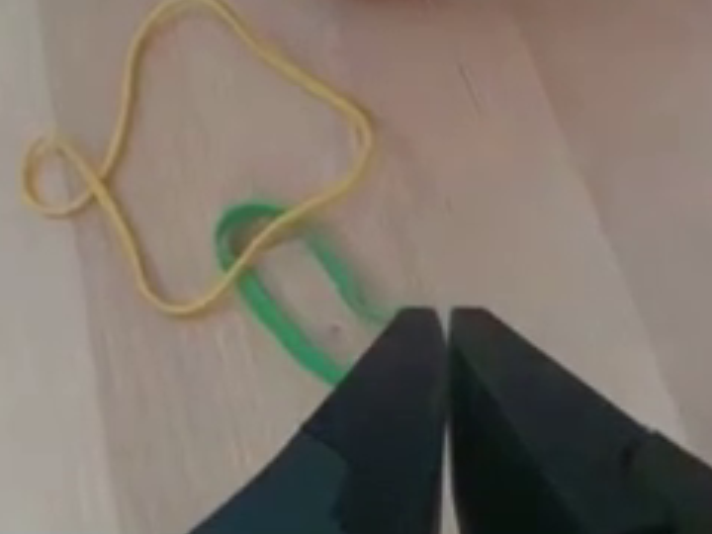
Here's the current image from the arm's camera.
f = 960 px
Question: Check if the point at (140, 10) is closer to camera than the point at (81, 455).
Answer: No

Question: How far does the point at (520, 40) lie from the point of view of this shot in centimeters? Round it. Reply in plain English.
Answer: Close to 26 centimetres.

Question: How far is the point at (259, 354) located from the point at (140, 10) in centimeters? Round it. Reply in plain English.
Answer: Roughly 12 centimetres in a straight line.

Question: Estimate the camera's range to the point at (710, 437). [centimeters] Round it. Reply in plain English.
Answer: The point at (710, 437) sits about 22 centimetres away.

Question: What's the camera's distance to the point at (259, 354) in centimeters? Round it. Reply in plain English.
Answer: I'd say 25 centimetres.

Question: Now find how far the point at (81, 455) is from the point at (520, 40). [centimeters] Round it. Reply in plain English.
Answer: It comes to 16 centimetres.

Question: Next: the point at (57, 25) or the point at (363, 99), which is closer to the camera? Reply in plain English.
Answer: The point at (363, 99), I think.

